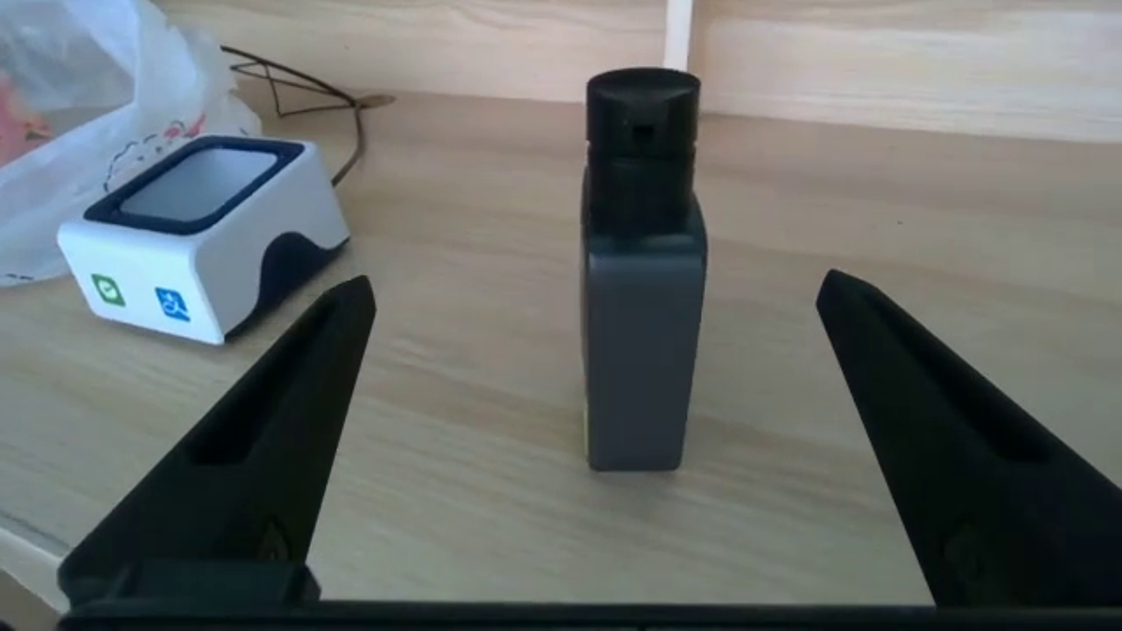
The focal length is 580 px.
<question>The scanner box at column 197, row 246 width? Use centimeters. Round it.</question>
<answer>Roughly 15 cm.</answer>
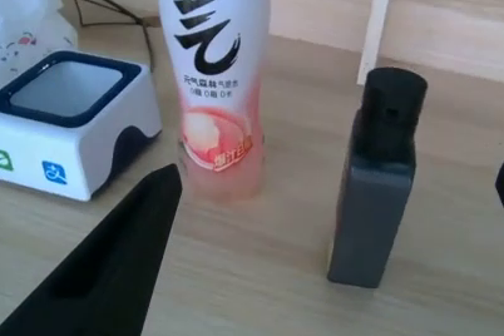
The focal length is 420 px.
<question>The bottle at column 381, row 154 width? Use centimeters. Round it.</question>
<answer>Roughly 3 cm.</answer>
